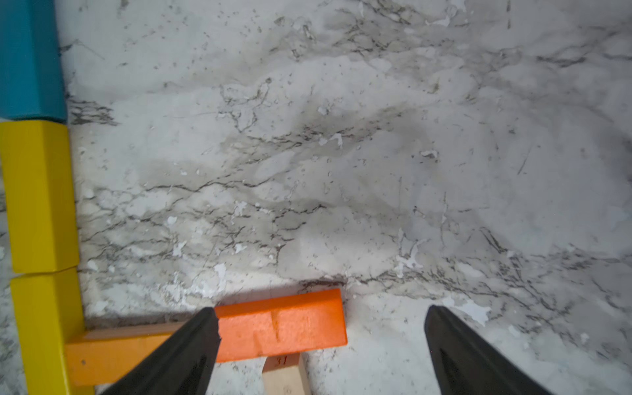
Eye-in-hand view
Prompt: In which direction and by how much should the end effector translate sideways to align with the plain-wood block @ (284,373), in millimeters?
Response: Left: 22 millimeters

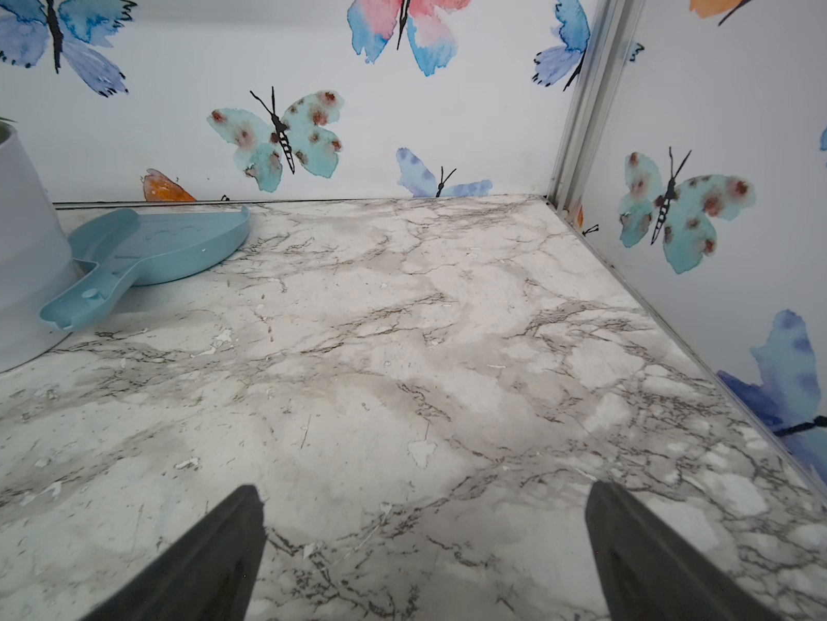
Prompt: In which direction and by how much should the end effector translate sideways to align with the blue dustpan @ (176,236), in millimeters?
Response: Left: 244 millimeters

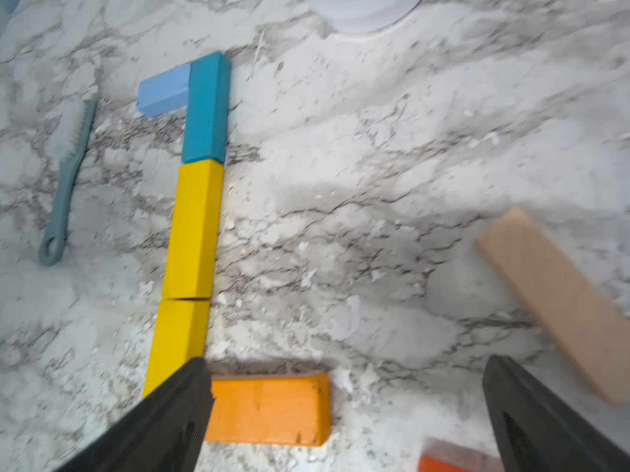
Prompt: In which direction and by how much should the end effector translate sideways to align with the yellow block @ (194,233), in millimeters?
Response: Left: 102 millimeters

